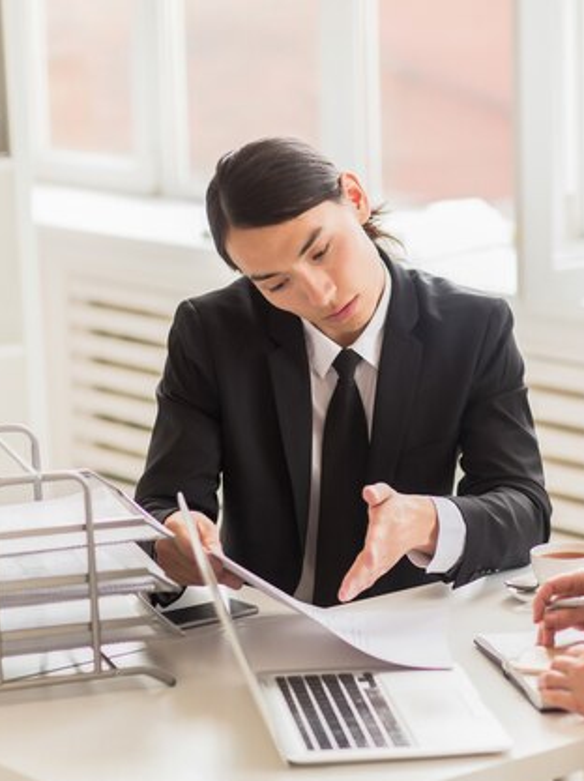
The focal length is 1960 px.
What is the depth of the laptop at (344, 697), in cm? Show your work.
Edges: (192, 536), (509, 747)
True size parallel to the image plane ≈ 36.2 cm
Size in pixels = √((509 − 192)² + (747 − 536)²) = 381 px
Depth = focal length × true size ÷ size in pixels = 1960 × 36.2 ÷ 381 = 186.2 cm
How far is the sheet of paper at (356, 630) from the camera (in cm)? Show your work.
Edges: (224, 566), (445, 624)
True size parallel to the image plane ≈ 23.8 cm
Size in pixels = √((445 − 224)² + (624 − 566)²) = 228 px
Depth = focal length × true size ÷ size in pixels = 1960 × 23.8 ÷ 228 = 204.6 cm
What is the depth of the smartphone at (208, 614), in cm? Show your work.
Edges: (166, 621), (256, 606)
True size parallel to the image plane ≈ 10.2 cm
Size in pixels = √((256 − 166)² + (621 − 606)²) = 91 px
Depth = focal length × true size ÷ size in pixels = 1960 × 10.2 ÷ 91 = 219.7 cm
